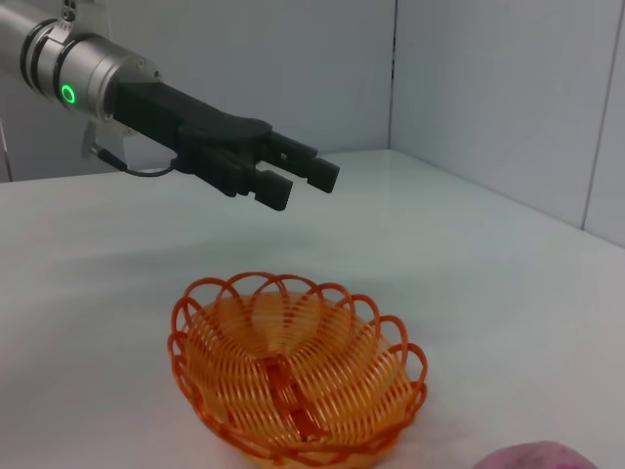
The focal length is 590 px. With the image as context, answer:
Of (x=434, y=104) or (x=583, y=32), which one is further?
(x=434, y=104)

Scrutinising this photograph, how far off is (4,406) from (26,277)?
0.570 ft

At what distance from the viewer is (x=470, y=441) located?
11.85 inches

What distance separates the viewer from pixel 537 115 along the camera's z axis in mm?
615

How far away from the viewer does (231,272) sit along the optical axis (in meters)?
0.49

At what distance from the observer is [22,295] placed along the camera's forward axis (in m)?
0.45

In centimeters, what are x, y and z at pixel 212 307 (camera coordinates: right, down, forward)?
(-6.5, 4.4, 36.3)

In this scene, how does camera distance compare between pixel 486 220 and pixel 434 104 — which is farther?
pixel 434 104

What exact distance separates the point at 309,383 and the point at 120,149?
0.57 meters

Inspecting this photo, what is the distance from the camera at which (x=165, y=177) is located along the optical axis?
75.3 cm

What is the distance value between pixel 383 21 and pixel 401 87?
0.09 meters

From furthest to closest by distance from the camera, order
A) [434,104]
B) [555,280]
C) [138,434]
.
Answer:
[434,104]
[555,280]
[138,434]

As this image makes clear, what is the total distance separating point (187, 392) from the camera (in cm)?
27.2

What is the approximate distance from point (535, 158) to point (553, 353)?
11.93 inches

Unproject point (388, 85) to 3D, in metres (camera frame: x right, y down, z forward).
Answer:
(0.102, -0.222, 0.873)

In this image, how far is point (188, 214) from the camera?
620 millimetres

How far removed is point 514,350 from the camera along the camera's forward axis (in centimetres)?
38.0

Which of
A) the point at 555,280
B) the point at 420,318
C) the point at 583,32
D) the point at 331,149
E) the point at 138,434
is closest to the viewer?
the point at 138,434

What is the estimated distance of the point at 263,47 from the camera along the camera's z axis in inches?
31.31

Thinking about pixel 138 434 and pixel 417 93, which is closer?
pixel 138 434

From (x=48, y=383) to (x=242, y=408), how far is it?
0.12 meters

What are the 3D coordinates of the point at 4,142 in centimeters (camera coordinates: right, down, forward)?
(-53.7, -16.1, 102.1)

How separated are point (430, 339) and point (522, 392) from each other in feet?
0.23
